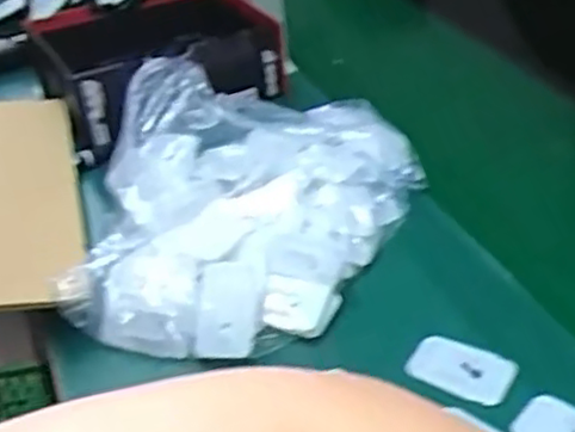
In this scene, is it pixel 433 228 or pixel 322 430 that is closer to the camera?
pixel 322 430

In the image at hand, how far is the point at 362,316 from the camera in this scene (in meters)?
0.618

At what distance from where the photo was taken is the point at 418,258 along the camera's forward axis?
673mm

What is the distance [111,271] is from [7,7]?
2.440ft

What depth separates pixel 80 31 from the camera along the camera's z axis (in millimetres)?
953

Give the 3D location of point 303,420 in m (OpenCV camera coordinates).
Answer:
(0.006, 0.074, 0.295)

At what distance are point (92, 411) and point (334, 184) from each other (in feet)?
1.454

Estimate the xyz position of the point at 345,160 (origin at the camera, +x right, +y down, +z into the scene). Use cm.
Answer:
(5.4, -5.1, 73.1)

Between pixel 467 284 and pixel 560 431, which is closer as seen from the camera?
pixel 560 431

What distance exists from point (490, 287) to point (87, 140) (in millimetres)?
455

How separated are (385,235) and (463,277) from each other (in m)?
0.083

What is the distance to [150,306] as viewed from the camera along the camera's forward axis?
0.610m

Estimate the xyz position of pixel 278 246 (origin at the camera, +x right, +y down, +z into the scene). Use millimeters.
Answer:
(-6, 24, 640)

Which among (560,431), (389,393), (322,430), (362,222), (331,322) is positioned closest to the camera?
(322,430)

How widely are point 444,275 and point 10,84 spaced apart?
62.1cm

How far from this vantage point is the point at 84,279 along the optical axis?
24.16 inches

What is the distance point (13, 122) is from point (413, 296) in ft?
1.600

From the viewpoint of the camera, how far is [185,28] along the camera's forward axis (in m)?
0.978

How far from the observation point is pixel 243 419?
11.45 inches

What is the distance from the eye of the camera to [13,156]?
2.957ft

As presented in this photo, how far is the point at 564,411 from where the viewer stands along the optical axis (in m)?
0.519

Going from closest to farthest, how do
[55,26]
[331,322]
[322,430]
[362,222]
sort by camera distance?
[322,430] → [331,322] → [362,222] → [55,26]

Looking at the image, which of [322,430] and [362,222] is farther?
[362,222]
